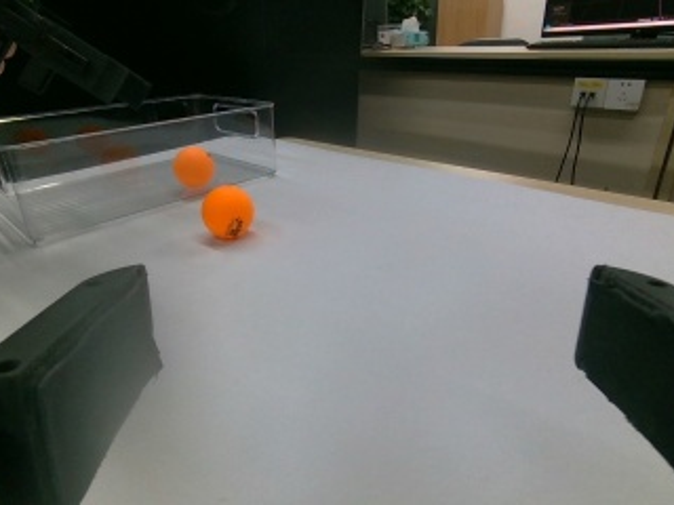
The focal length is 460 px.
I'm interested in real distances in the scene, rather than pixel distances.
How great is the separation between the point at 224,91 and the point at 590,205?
29.16 inches

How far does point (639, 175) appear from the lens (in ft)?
4.41

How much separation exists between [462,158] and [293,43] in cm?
88.4

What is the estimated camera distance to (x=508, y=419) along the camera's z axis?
0.604ft

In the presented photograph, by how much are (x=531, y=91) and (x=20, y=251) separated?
4.880ft

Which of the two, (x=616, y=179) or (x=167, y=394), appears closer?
(x=167, y=394)

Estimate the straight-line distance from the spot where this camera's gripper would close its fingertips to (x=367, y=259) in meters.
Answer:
0.20

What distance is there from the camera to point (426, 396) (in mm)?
197

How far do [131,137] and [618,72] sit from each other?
1358mm

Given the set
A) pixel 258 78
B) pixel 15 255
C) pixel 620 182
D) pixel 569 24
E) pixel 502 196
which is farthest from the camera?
pixel 569 24

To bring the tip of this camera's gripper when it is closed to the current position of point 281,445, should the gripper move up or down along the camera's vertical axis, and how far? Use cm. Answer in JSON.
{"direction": "down", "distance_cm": 6.7}

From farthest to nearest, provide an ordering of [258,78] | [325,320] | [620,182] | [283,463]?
1. [620,182]
2. [258,78]
3. [325,320]
4. [283,463]

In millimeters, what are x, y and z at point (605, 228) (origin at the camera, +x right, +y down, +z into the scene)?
(205, -19, 355)

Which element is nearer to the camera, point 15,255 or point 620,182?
point 15,255

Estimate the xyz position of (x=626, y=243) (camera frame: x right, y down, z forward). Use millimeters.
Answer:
(206, -7, 331)

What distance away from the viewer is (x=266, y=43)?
3.124 ft

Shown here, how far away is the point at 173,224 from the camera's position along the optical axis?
383 mm

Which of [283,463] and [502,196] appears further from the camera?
[502,196]

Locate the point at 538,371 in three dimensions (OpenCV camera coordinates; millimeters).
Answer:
(91, 54, 210)

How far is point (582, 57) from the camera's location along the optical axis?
4.235 ft

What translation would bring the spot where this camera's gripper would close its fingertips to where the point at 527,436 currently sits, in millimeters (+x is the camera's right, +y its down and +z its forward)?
(68, 64, 63)

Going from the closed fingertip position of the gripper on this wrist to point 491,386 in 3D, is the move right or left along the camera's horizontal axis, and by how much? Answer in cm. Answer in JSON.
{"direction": "right", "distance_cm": 6.2}

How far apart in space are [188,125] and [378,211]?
18.7 cm

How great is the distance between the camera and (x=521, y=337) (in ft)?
0.77

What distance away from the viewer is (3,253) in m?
0.34

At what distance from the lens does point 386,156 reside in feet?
1.97

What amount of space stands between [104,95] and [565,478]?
0.967 feet
